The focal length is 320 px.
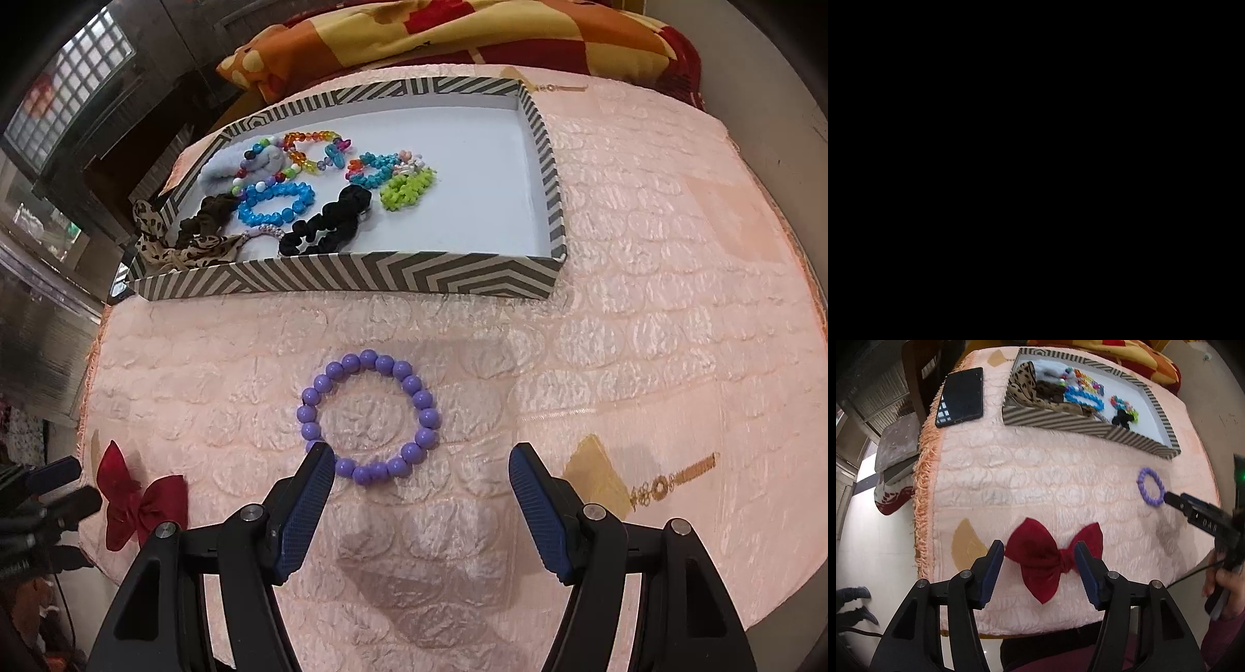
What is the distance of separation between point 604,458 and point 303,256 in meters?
0.175

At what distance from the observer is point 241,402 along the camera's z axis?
16.5 centimetres

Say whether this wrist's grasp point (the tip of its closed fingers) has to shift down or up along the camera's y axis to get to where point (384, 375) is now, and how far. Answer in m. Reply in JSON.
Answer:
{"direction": "up", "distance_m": 0.031}

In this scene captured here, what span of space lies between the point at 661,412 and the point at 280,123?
16.59 inches

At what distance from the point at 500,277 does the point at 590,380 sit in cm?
6.8

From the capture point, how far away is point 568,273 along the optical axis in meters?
0.162

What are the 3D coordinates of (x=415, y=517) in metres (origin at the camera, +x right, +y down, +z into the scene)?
(-0.001, 0.069, 0.134)

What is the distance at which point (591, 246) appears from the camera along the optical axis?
0.166 meters

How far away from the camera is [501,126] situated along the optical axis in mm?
211

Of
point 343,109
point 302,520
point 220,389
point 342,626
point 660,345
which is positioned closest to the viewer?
point 302,520

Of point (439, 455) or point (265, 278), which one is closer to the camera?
point (439, 455)

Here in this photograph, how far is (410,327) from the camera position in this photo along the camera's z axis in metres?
0.164

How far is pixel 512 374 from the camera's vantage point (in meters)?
0.149

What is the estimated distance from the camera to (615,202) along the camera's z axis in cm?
17.5

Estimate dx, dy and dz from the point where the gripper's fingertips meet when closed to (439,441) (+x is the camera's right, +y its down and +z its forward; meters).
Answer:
(0.009, -0.001, 0.015)

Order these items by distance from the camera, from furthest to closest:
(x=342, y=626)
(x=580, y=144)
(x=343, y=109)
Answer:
1. (x=343, y=109)
2. (x=580, y=144)
3. (x=342, y=626)

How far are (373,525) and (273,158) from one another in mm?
287

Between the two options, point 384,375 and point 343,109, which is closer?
point 384,375

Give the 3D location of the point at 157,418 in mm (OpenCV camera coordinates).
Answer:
(-191, 39, 174)

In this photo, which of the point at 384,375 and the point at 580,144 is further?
the point at 580,144

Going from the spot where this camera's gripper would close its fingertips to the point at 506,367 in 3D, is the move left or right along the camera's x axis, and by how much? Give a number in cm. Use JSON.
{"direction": "right", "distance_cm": 4.2}

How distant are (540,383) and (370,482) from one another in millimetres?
94

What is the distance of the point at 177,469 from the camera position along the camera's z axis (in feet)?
0.518

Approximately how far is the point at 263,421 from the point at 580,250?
8.23 inches

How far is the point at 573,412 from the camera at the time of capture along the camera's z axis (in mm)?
139

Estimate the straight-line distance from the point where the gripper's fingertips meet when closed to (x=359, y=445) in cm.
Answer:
3.5

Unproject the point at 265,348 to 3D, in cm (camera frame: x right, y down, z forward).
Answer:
(-8.9, -1.0, 17.3)
